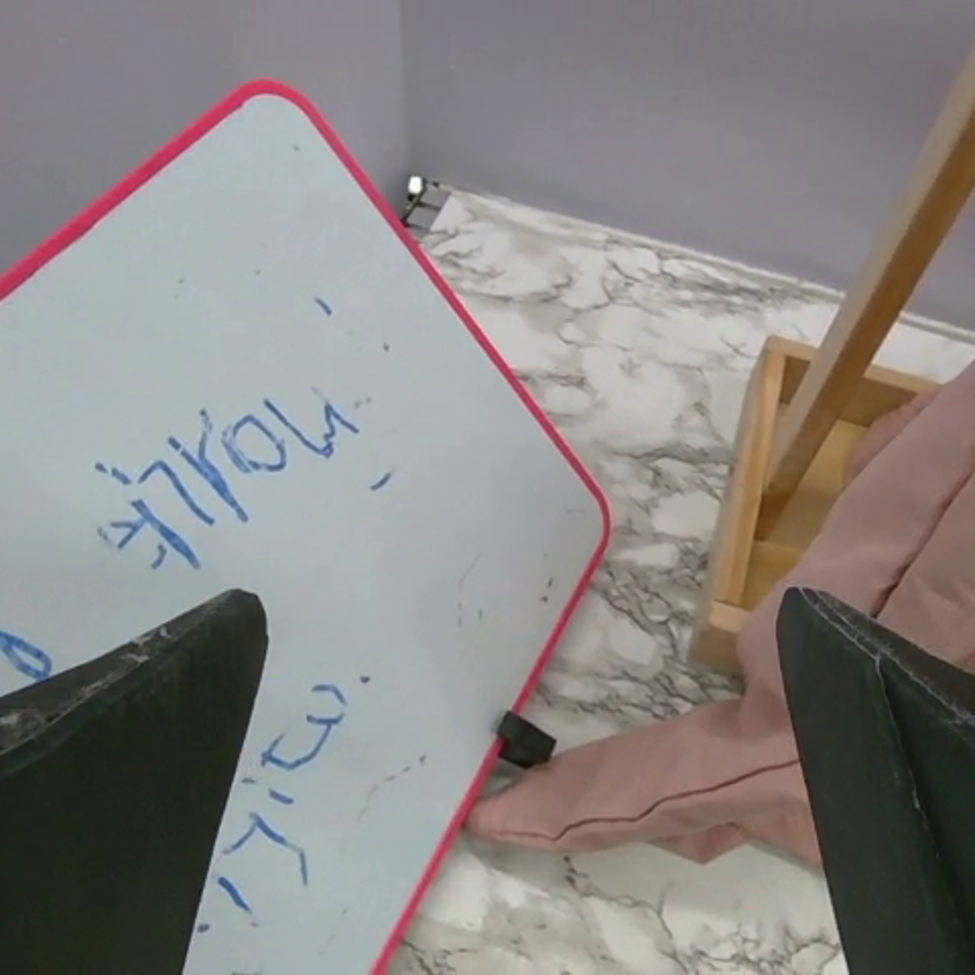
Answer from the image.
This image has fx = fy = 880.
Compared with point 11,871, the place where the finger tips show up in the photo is higher.
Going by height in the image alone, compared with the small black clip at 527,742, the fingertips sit higher.
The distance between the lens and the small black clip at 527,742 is 17.4 inches.
